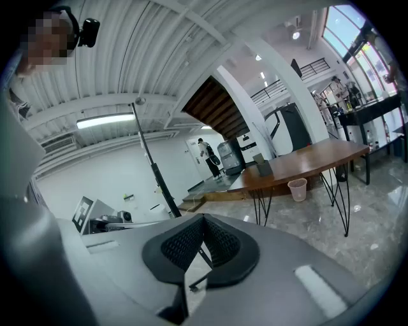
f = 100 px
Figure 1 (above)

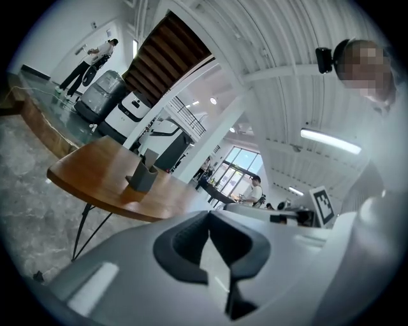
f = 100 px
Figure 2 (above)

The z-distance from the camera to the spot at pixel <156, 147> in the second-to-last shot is 3.26 metres.
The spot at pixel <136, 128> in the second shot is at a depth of 1.06 metres.
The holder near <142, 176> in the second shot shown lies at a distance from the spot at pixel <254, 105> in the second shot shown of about 2.36 metres.
